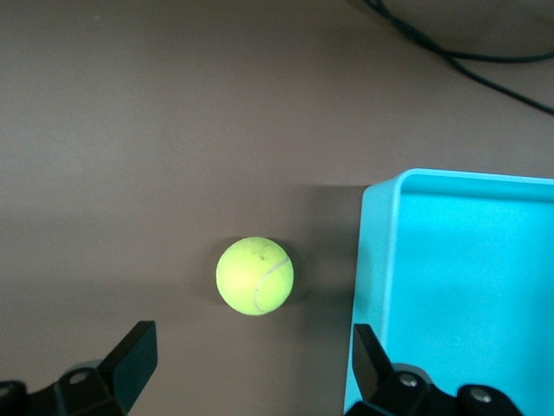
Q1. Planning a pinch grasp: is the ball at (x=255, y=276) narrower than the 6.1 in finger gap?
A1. yes

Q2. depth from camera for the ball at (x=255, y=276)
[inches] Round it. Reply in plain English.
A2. Around 10 in.

